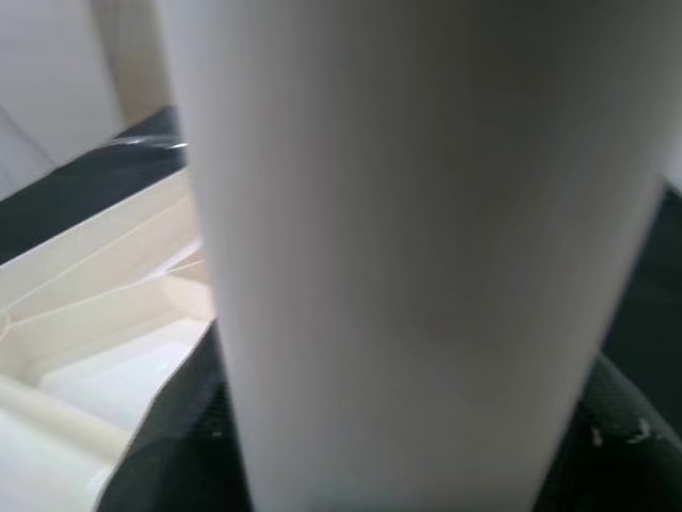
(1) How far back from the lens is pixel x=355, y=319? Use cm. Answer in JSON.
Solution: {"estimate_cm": 5.5}
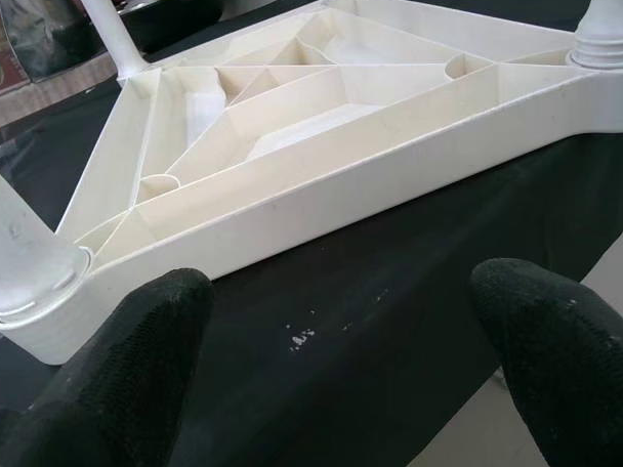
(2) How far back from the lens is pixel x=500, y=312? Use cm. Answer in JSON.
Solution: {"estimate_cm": 8.6}
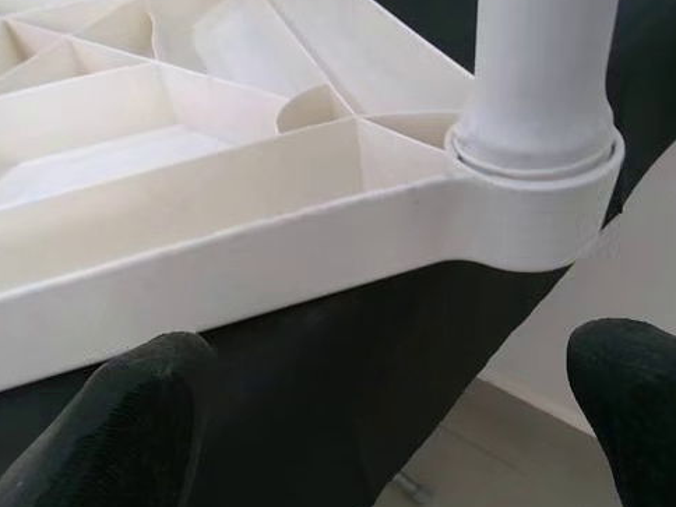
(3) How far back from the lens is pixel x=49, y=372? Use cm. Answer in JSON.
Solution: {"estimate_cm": 19.0}
